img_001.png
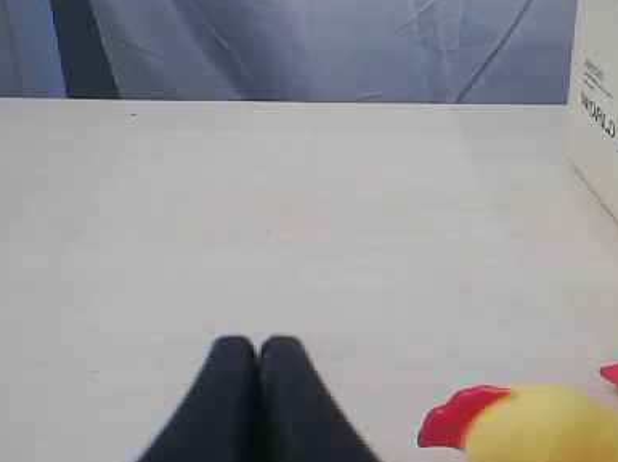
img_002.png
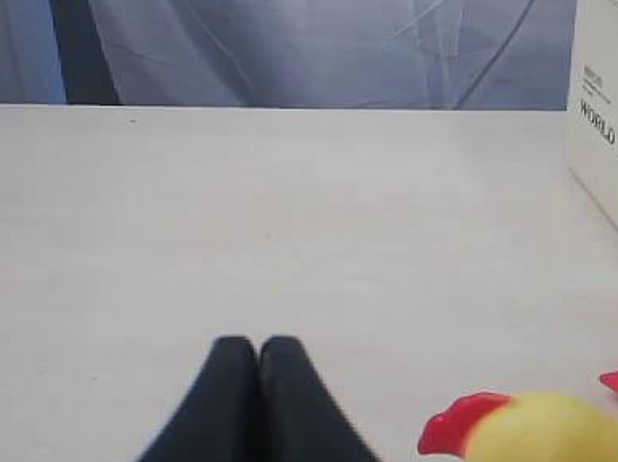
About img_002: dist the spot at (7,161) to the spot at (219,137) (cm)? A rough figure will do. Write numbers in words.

Seventeen centimetres

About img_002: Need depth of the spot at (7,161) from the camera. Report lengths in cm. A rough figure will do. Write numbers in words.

Sixty-one centimetres

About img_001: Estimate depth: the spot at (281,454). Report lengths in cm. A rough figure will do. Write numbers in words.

Nine centimetres

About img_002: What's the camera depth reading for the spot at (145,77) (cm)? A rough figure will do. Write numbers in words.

Ninety-six centimetres

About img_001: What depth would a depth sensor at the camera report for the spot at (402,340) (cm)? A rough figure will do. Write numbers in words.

Forty-three centimetres

